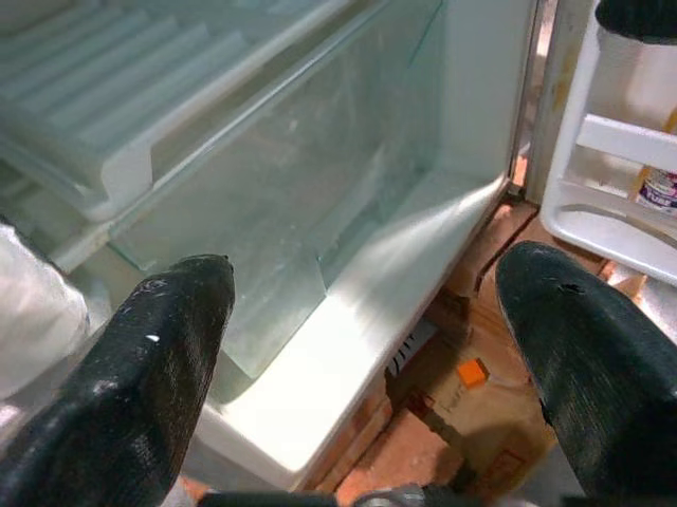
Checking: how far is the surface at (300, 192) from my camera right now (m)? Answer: I'd estimate 0.35 m.
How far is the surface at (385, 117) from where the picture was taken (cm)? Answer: Close to 40 cm.
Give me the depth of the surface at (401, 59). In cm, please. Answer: That's 38 cm.
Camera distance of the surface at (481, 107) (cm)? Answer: The surface at (481, 107) sits about 45 cm away.
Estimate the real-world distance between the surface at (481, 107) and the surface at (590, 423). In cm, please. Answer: About 44 cm.
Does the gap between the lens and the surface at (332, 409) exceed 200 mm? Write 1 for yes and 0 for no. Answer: 1
